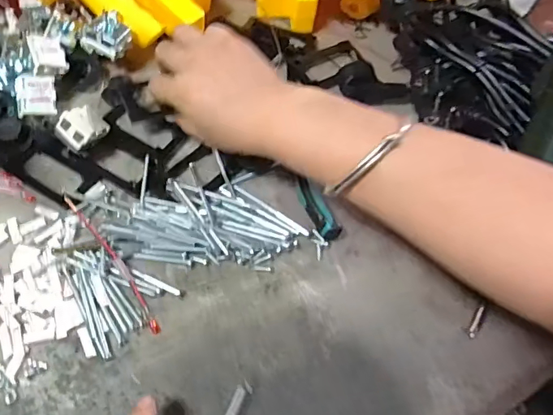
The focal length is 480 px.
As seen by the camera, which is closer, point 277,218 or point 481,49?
point 277,218

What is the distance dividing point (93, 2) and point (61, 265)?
25.5cm

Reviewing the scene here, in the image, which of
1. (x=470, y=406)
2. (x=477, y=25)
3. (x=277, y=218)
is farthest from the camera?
(x=477, y=25)

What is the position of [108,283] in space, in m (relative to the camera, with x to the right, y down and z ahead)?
(-0.122, 0.054, 0.333)

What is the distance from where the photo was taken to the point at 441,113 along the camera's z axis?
43.1 centimetres

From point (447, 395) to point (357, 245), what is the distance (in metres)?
0.111

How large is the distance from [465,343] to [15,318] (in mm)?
308

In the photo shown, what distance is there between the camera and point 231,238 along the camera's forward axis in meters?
0.367

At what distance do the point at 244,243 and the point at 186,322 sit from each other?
7.3 cm

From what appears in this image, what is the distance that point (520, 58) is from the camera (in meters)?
0.465

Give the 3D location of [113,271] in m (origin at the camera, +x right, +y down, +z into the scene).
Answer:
(-0.119, 0.046, 0.336)

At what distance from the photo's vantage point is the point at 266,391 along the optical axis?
32.5 centimetres

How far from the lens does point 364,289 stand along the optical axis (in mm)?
380

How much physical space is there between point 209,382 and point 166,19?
0.332m

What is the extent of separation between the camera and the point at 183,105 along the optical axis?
1.137ft

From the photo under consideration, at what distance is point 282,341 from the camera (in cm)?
34.5

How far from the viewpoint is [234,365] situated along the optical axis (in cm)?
32.7

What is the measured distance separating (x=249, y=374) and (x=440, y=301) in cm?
14.8

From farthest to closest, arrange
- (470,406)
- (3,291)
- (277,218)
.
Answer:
(277,218), (470,406), (3,291)

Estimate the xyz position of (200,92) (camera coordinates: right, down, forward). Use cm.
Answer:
(-5.7, -8.5, 34.4)

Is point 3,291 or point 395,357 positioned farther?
point 395,357

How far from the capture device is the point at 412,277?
0.387 metres

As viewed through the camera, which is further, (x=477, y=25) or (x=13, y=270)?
(x=477, y=25)
